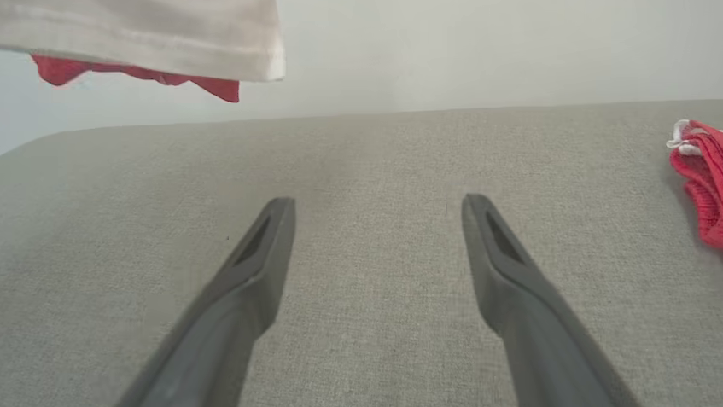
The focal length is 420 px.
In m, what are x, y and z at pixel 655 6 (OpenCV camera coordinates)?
(0.385, -0.259, 0.501)

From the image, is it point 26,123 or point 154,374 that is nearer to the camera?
point 154,374

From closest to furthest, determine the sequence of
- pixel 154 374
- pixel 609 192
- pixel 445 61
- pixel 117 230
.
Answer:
pixel 154 374, pixel 609 192, pixel 117 230, pixel 445 61

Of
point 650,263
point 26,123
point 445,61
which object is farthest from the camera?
point 26,123

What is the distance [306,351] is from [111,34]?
0.195 m

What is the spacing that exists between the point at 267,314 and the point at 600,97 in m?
0.644

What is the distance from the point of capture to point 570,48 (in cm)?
55.6

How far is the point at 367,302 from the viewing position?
0.880 ft

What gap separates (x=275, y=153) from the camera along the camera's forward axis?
44.8 cm

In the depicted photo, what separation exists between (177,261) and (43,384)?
10.9 cm

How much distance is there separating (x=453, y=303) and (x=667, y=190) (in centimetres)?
19.8

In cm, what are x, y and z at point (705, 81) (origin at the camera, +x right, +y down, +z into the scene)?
(48.3, -17.2, 53.3)

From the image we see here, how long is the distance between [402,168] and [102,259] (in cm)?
26.0

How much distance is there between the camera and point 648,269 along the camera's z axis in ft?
0.814

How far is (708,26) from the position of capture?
0.497 metres

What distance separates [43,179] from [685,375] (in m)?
0.621

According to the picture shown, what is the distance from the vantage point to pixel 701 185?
26.7 cm

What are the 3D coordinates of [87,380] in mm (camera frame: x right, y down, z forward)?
(-171, 111, 269)

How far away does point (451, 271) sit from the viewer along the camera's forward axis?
0.275 meters

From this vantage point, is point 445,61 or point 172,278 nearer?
point 172,278

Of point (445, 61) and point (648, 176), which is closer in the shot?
point (648, 176)

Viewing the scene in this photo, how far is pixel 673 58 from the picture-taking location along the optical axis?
1.734 ft

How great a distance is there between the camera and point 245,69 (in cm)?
22.9
